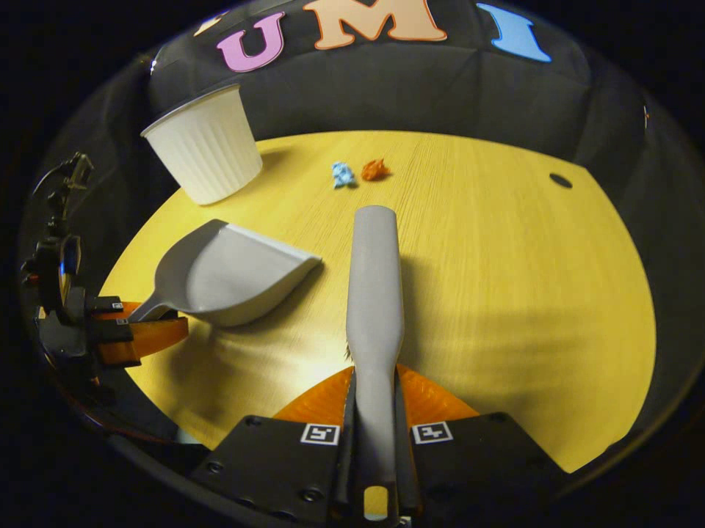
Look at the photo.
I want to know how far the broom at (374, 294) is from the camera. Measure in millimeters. Approximately 135 mm.
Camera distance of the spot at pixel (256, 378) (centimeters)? 18.1 cm.
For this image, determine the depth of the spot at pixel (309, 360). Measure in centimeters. 18.4 cm or so.
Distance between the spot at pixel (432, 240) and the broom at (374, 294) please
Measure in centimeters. The distance is about 15.3 cm.
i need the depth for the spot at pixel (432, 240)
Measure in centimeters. It's 25.6 cm away.
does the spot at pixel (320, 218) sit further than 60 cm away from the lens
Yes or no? no
